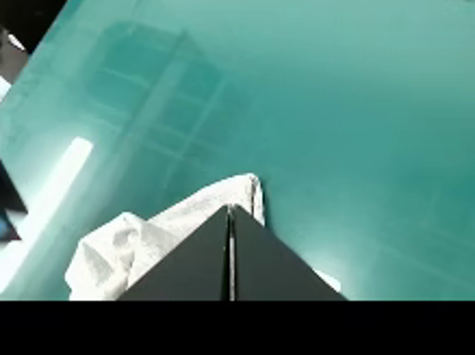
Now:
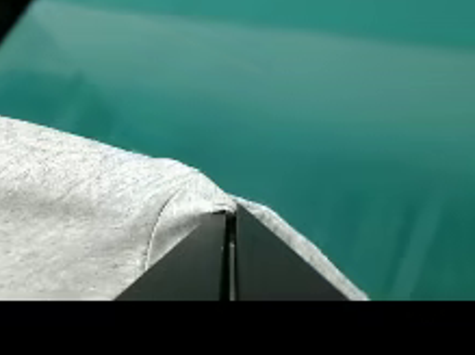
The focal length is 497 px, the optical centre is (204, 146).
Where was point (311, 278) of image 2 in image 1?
on the gripper
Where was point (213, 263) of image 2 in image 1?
on the gripper
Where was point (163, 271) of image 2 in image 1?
on the gripper
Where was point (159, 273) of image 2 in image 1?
on the gripper
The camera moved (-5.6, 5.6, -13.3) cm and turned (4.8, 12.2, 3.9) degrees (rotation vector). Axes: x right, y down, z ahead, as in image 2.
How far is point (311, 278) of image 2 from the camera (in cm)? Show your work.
Same point in image 1: it moves with the camera, so can't triangulate
Depth by eye ≈ 11.4 cm
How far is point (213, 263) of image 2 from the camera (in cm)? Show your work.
Same point in image 1: it moves with the camera, so can't triangulate
Depth by eye ≈ 12.2 cm
